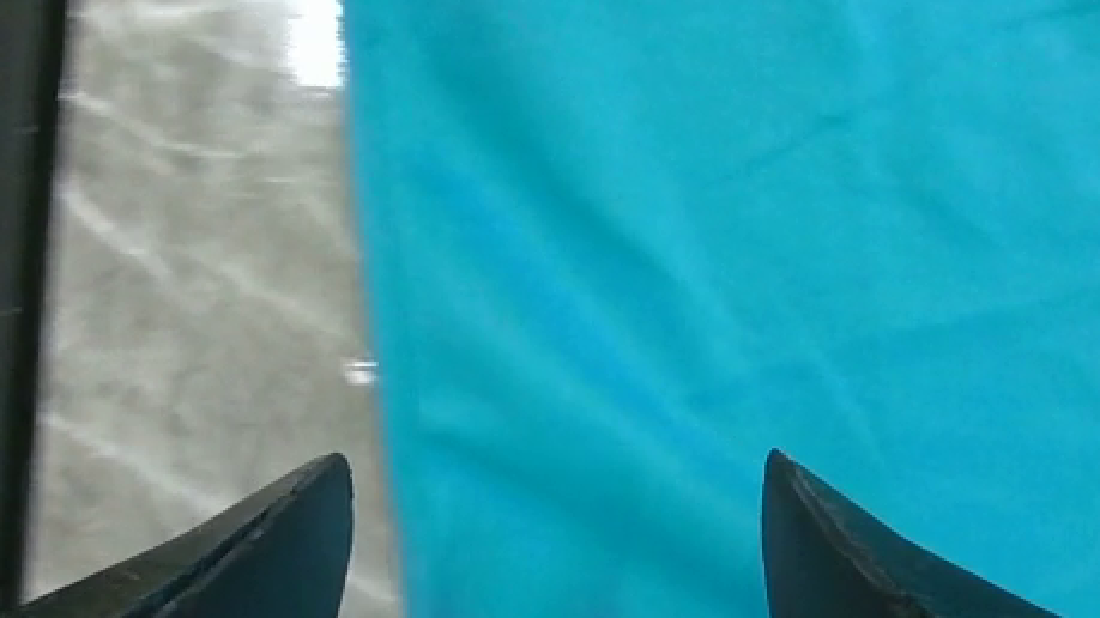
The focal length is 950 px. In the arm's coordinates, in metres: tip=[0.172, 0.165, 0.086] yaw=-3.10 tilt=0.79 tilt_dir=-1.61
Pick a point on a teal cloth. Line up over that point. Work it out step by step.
Teal cloth: at (878, 135)
Spot straight below the gripper: (540, 412)
Gap right in the image: about 0.081 m
Gap up in the image: about 0.066 m
Image right, in the arm's axes = (cos(yaw), sin(yaw)) = (cos(-3.10), sin(-3.10)) = (-0.999, -0.042)
Image up, in the arm's axes = (-sin(yaw), cos(yaw)) = (0.042, -0.999)
Move = gap right * image right + gap up * image up = 0.081 * (-0.999, -0.042) + 0.066 * (0.042, -0.999) = (-0.078, -0.069) m
Goal = tip + move = (0.172, 0.165) + (-0.078, -0.069) = (0.094, 0.096) m
Length of the move = sqrt((-0.078)^2 + (-0.069)^2) = 0.104 m
Lined up before moving (within 0.02 m)? 0.104 >= 0.02, so no
